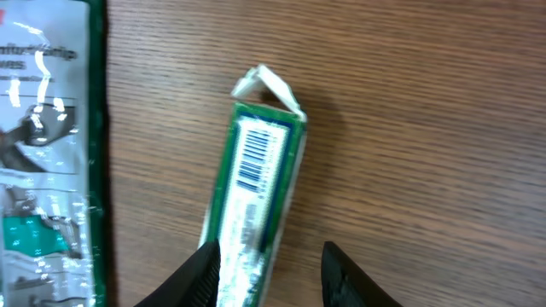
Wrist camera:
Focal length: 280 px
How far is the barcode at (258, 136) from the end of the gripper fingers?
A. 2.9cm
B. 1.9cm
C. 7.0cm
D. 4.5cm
D

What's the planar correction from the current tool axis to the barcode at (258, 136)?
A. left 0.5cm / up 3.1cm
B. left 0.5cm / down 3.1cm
A

